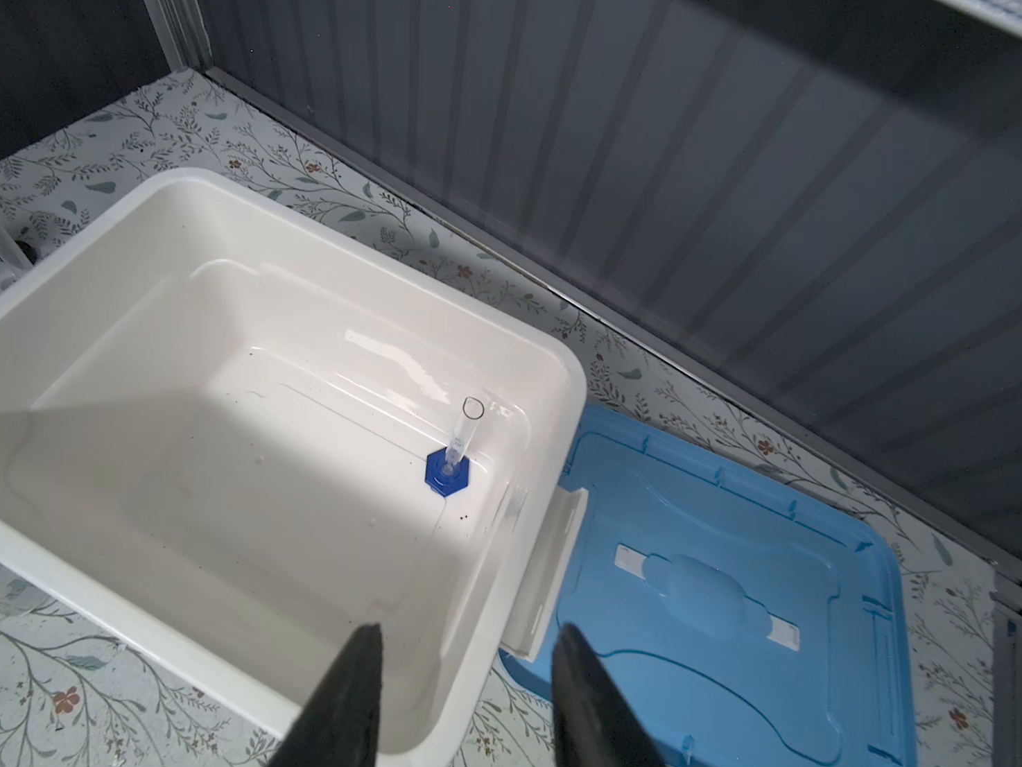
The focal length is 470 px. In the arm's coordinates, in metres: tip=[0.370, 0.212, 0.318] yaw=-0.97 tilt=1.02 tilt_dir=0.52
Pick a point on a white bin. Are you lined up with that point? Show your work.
White bin: pixel (48, 272)
Where the gripper would land, going straight down: (409, 677)
Error right in the image: about -0.232 m
Error up in the image: about 0.193 m
Image right, in the arm's axes = (cos(yaw), sin(yaw)) = (cos(-0.97), sin(-0.97)) = (0.565, -0.825)
Image up, in the arm's axes = (-sin(yaw), cos(yaw)) = (0.825, 0.565)
Move = error right * image right + error up * image up = -0.232 * (0.565, -0.825) + 0.193 * (0.825, 0.565) = (0.028, 0.300) m
Target = tip + move = (0.370, 0.212) + (0.028, 0.300) = (0.398, 0.512) m
Length of the move = sqrt(0.028^2 + 0.300^2) = 0.301 m
Lined up (within 0.02 m)? 0.301 >= 0.02, so no
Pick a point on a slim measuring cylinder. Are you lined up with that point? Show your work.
Slim measuring cylinder: pixel (456, 442)
Where the gripper would land, going straight down: (409, 677)
Error right in the image: about 0.025 m
Error up in the image: about 0.146 m
Image right, in the arm's axes = (cos(yaw), sin(yaw)) = (cos(-0.97), sin(-0.97)) = (0.565, -0.825)
Image up, in the arm's axes = (-sin(yaw), cos(yaw)) = (0.825, 0.565)
Move = error right * image right + error up * image up = 0.025 * (0.565, -0.825) + 0.146 * (0.825, 0.565) = (0.135, 0.062) m
Target = tip + move = (0.370, 0.212) + (0.135, 0.062) = (0.505, 0.274) m
Length of the move = sqrt(0.135^2 + 0.062^2) = 0.149 m
Lined up (within 0.02 m)? 0.149 >= 0.02, so no
